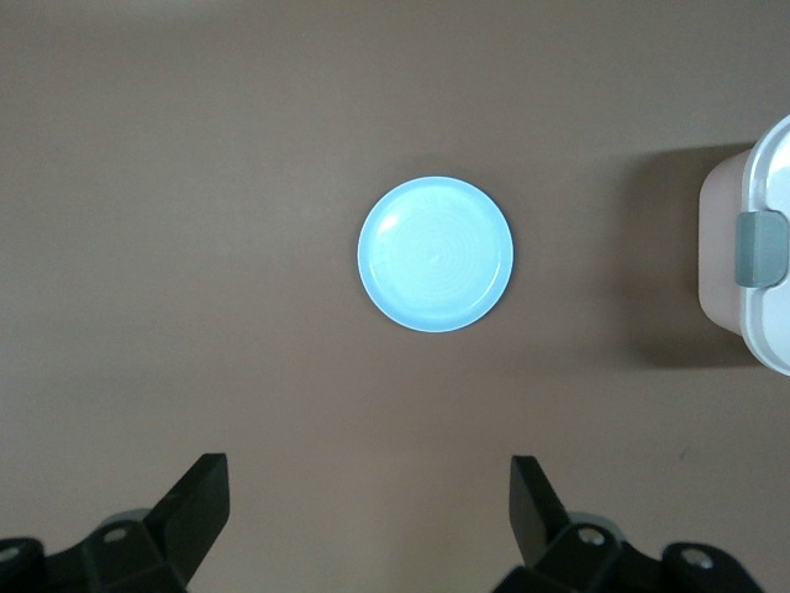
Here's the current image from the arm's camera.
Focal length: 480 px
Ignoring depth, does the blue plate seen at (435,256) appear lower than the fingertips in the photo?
No.
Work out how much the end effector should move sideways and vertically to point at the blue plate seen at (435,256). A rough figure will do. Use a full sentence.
To face the blue plate head-on, the hand should translate 54 mm to the right and 80 mm up.
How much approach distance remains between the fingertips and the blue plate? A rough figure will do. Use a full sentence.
The forward distance from the fingertips along the approach axis to the blue plate is 429 mm.
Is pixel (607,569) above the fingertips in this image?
No.
